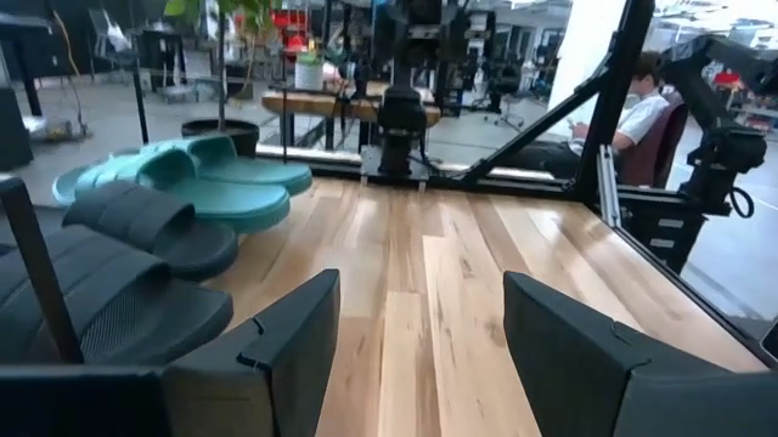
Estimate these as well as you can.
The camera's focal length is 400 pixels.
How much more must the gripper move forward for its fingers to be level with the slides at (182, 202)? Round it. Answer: 26 centimeters
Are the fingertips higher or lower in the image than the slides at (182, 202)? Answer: Lower
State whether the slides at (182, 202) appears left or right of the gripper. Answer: Left
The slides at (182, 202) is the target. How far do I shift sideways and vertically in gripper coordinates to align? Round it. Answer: Left by 21 centimeters, down by 5 centimeters
